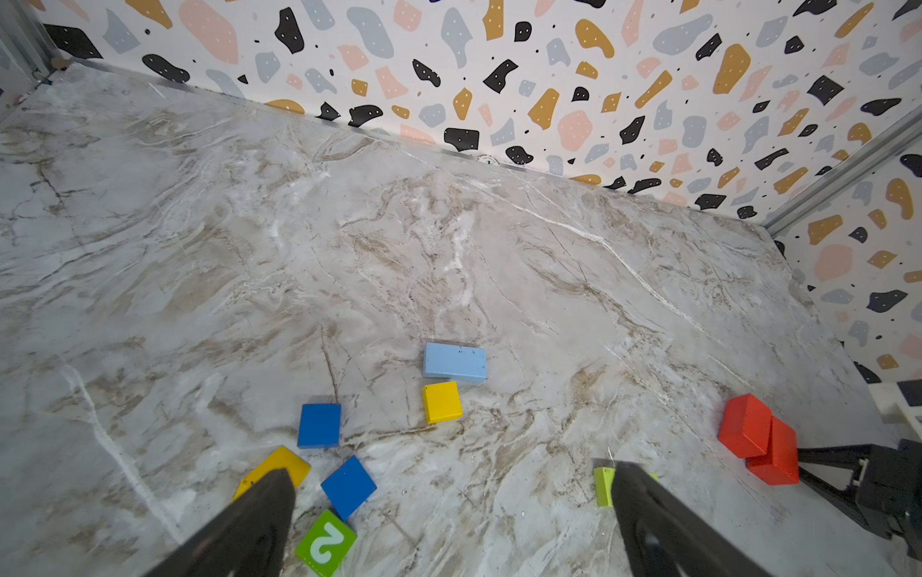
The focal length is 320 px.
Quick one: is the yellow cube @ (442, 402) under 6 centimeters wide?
Yep
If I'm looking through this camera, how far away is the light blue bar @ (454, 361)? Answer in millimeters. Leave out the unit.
316
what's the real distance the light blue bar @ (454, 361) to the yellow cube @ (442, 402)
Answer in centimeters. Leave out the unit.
3.9
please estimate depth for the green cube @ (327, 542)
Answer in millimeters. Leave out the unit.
225
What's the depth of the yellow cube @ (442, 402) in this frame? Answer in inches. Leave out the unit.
11.5
